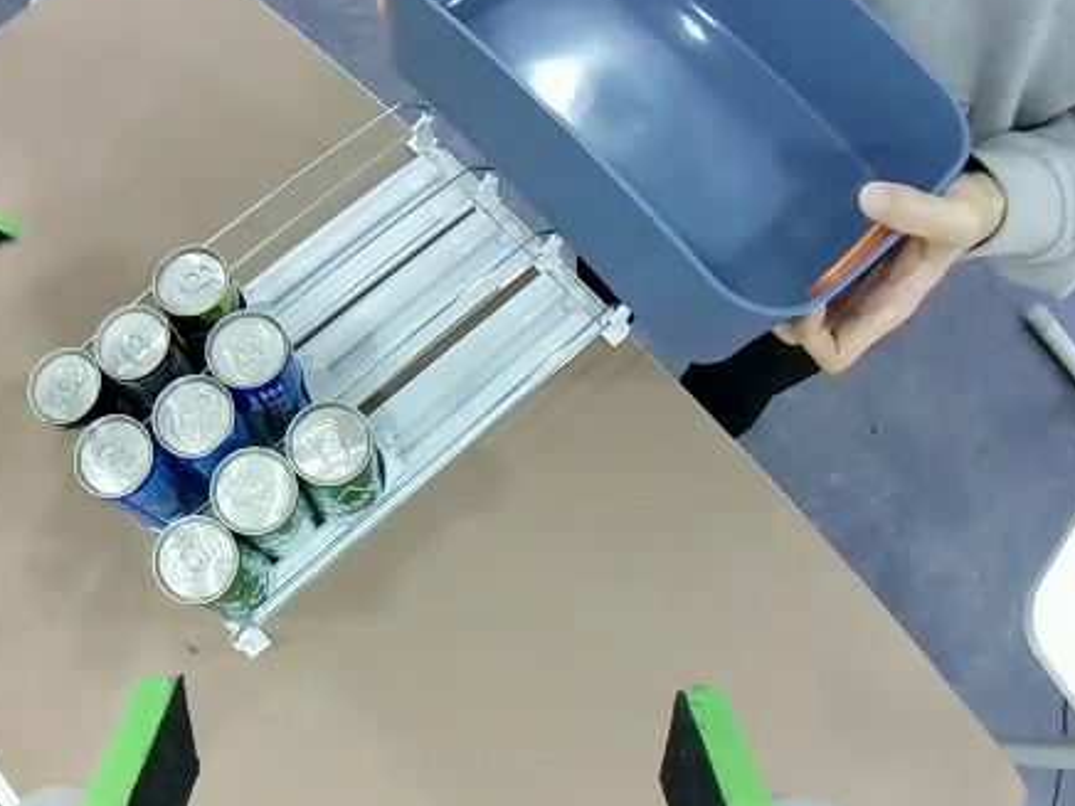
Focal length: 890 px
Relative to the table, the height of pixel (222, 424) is 143 millimetres.
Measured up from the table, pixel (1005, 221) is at 287 millimetres.
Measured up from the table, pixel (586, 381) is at 0 millimetres.
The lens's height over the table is 642 millimetres.
